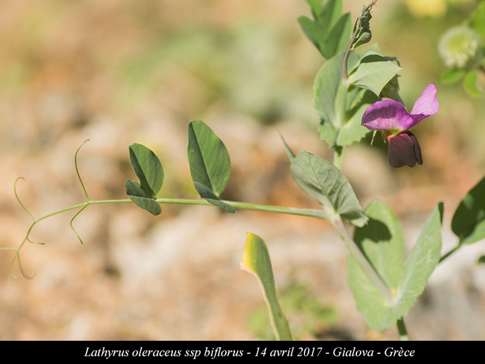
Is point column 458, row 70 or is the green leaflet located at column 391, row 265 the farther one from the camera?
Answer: Point column 458, row 70.
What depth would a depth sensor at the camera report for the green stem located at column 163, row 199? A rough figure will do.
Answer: Approximately 18 centimetres.
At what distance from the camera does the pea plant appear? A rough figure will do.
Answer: Approximately 19 centimetres.
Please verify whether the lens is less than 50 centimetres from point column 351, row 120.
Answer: Yes.
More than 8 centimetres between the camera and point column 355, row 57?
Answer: Yes.
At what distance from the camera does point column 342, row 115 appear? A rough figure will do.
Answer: Approximately 19 centimetres.
